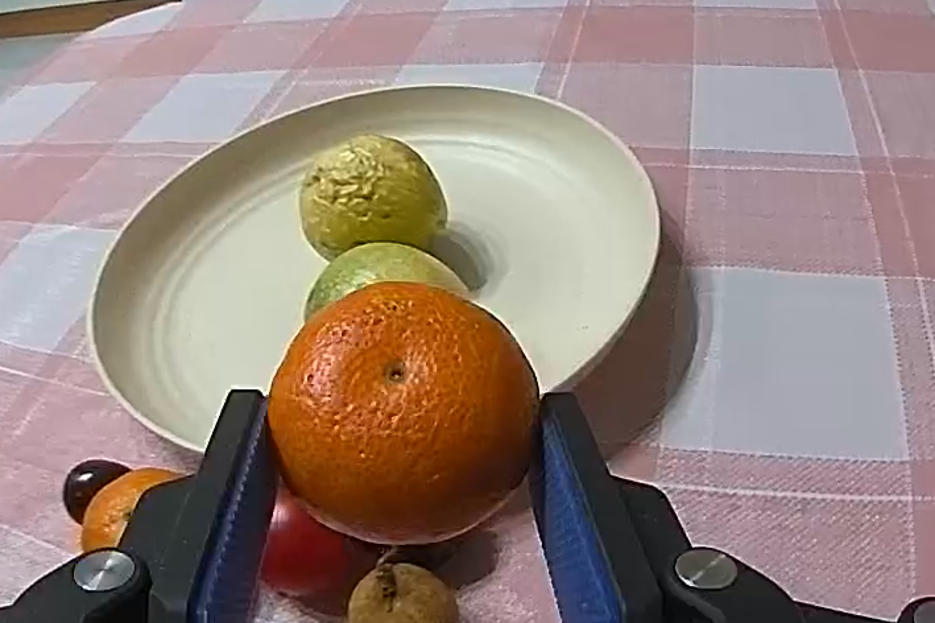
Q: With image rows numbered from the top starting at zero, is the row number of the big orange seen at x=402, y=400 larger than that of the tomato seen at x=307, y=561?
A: No
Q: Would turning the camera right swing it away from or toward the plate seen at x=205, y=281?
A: Away from
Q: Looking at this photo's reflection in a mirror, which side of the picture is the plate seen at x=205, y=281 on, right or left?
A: Right
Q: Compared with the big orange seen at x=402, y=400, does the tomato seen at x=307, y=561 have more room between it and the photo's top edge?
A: Yes
